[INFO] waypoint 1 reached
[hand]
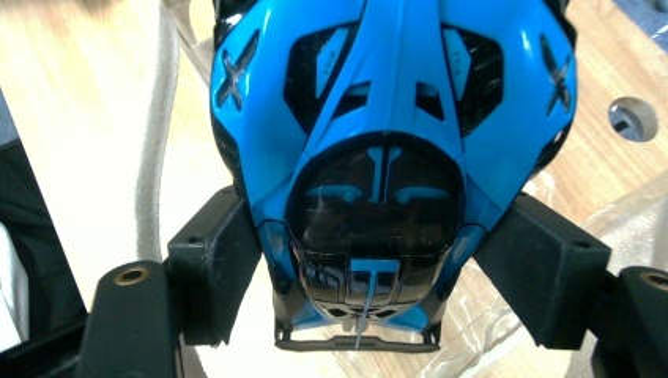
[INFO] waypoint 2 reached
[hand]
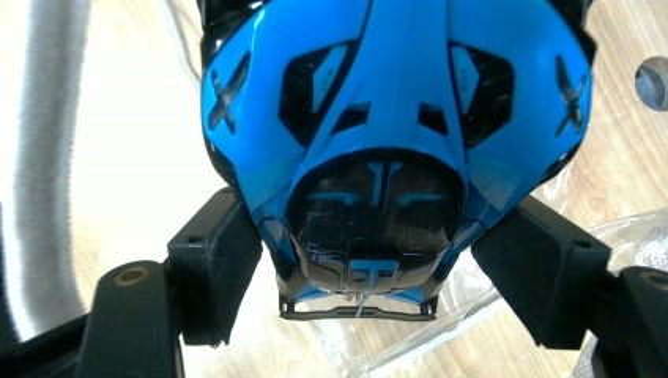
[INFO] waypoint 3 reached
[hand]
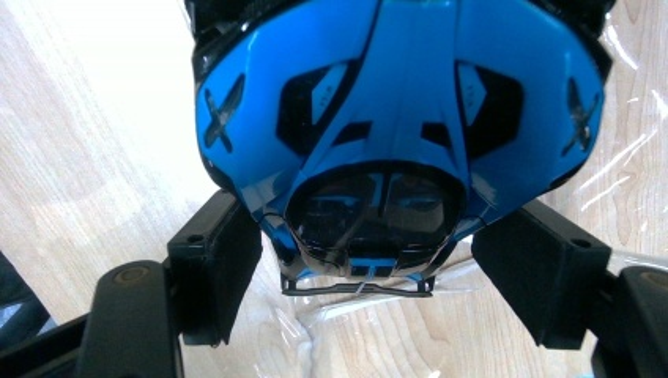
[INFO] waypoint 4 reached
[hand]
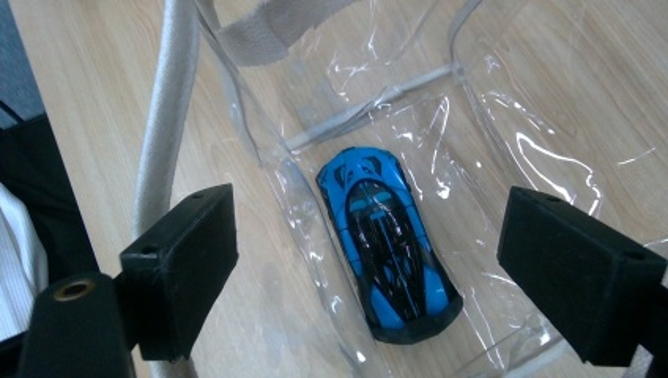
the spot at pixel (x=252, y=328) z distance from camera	0.27 metres
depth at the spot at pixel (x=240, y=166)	0.30 metres
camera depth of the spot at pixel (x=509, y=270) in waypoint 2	0.08 metres
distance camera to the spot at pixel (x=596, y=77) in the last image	0.31 metres
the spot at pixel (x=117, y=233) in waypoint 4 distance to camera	0.29 metres
